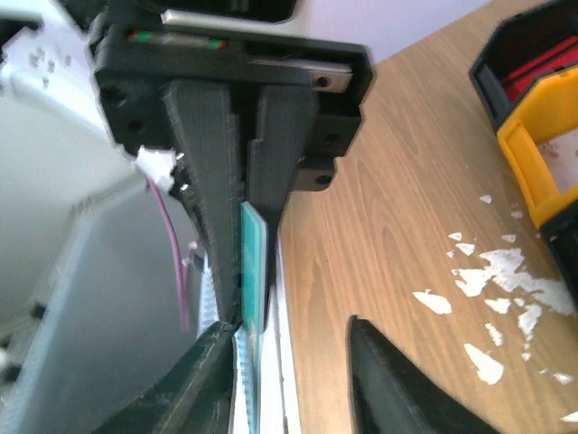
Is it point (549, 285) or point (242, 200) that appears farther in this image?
point (549, 285)

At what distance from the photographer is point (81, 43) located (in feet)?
1.174

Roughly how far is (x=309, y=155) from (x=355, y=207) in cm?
29.3

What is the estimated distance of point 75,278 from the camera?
27.63 inches

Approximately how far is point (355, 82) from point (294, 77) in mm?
30

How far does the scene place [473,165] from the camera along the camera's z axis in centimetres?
39.5

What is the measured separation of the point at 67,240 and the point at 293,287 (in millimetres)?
663

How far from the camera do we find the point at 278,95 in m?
0.116

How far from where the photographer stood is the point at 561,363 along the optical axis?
0.260 metres

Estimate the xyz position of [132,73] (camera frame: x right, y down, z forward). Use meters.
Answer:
(-0.049, -0.045, 0.108)

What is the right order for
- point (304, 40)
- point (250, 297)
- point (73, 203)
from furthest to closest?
point (73, 203) → point (304, 40) → point (250, 297)

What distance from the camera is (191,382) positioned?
6.9cm

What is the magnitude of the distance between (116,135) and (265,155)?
62 mm

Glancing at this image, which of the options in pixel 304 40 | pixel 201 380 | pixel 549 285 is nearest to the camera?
pixel 201 380

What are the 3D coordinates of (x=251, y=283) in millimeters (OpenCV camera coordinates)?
(-11, 18, 99)

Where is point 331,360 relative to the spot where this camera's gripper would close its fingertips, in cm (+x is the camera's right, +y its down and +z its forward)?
(4.0, 10.7, 25.2)

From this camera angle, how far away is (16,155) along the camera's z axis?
0.703 metres

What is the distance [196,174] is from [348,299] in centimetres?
30.1

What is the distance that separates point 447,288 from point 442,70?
34.2 centimetres

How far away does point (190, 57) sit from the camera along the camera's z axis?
0.114 m

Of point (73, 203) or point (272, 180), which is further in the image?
point (73, 203)

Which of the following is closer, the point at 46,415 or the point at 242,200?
the point at 242,200

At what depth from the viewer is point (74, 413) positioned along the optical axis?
482mm

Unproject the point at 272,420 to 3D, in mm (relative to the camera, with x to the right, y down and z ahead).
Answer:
(-18, 197, 343)

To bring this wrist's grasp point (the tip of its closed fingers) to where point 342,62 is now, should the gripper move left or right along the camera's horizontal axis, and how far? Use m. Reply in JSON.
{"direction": "right", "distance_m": 0.020}

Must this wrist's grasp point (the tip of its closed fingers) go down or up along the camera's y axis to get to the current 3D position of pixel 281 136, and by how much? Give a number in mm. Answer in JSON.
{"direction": "up", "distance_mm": 59}

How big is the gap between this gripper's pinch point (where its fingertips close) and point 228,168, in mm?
54
